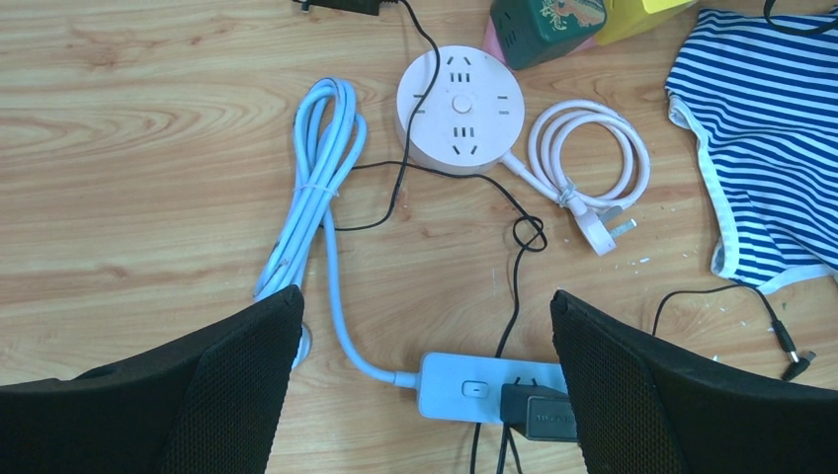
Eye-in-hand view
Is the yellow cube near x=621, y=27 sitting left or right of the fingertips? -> right
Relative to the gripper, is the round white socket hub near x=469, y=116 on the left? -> no
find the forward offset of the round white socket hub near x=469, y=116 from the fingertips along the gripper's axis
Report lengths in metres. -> 0.203 metres
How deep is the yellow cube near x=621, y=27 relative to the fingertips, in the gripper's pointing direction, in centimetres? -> 25.4 centimetres
